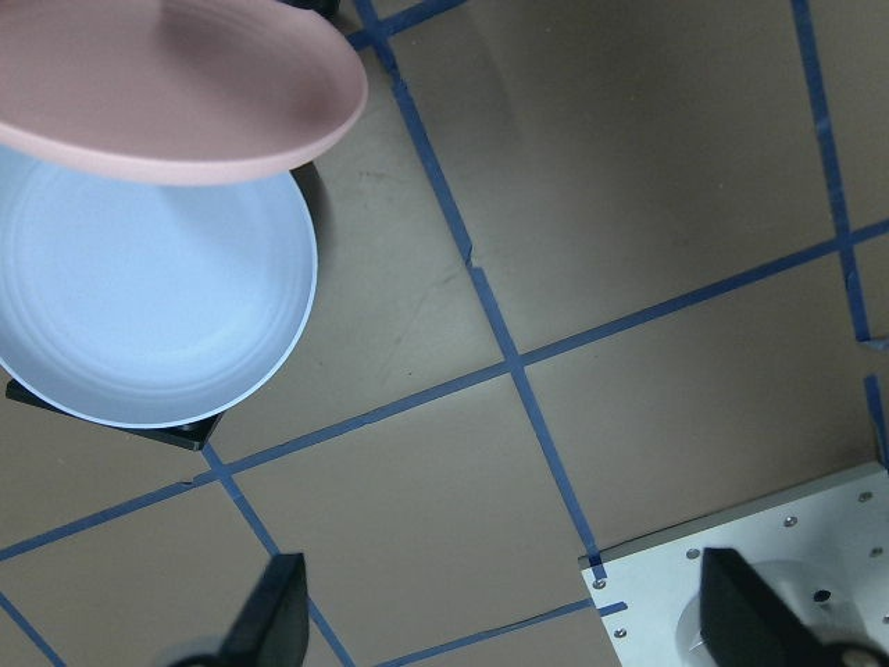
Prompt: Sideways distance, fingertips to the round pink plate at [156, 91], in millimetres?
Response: The side offset from the fingertips to the round pink plate at [156, 91] works out to 135mm left.

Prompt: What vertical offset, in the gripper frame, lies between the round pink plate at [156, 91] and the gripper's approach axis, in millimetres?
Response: Looking through the wrist camera, the vertical separation between the gripper's forward line and the round pink plate at [156, 91] is 148mm up.

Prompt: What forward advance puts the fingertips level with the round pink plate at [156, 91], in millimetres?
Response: The remaining forward travel before the fingers are even with the round pink plate at [156, 91] is 125mm.

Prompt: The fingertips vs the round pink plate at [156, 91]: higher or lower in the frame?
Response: In the frame, the fingertips appear lower than the round pink plate at [156, 91].

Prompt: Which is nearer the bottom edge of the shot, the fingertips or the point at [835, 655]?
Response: The point at [835, 655] is nearer the bottom of the shot than the fingertips.

